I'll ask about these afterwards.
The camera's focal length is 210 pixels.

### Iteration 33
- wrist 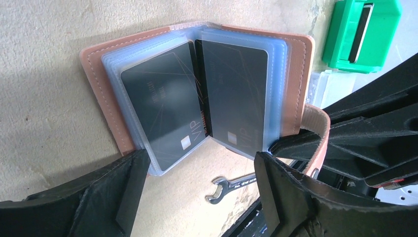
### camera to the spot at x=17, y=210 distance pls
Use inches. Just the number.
1.9

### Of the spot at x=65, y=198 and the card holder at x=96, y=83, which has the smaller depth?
spot at x=65, y=198


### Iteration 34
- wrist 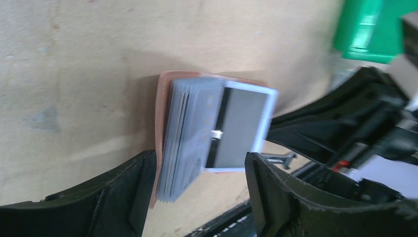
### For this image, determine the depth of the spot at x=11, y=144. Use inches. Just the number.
4.7

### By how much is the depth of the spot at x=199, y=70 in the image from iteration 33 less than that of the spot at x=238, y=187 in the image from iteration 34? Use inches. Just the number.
5.7

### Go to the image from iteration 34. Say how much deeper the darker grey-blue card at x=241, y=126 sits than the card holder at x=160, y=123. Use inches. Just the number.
2.5

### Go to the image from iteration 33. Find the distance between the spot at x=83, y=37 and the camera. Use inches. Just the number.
4.5

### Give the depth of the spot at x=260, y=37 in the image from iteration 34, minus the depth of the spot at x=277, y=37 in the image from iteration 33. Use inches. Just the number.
3.8

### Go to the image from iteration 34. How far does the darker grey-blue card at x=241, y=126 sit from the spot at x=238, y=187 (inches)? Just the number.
4.8

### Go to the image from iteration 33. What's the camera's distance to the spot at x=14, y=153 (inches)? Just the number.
4.2

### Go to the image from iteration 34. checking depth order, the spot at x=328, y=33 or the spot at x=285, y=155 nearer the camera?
spot at x=328, y=33

